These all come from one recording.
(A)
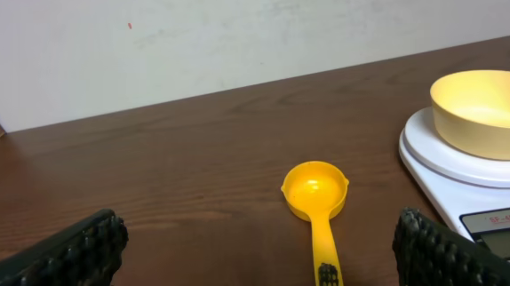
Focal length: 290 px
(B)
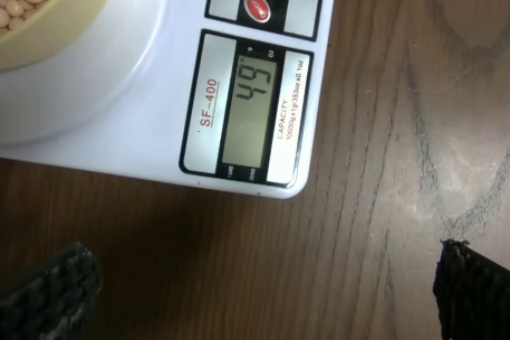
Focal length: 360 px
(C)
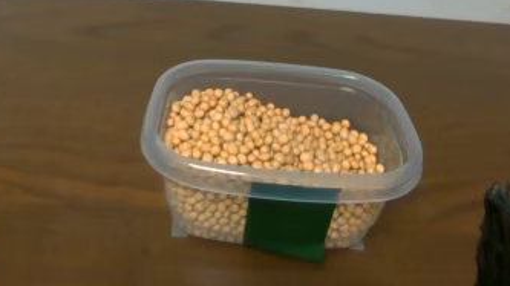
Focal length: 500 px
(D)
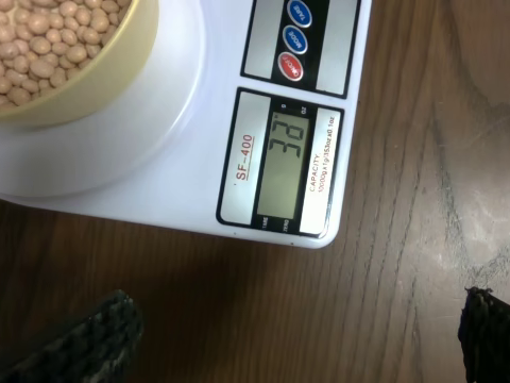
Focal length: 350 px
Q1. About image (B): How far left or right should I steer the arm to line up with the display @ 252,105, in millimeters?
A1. left 8

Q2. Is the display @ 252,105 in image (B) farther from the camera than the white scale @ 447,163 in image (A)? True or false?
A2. false

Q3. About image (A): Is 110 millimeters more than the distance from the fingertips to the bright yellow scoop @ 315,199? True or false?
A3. false

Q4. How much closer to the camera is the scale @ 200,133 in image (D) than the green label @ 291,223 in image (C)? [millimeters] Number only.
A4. 107

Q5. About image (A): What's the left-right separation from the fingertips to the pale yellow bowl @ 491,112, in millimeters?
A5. right 259

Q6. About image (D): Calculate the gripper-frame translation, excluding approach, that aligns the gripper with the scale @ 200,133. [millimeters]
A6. left 49, then up 24

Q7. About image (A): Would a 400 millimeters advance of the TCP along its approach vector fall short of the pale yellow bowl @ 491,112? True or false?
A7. false

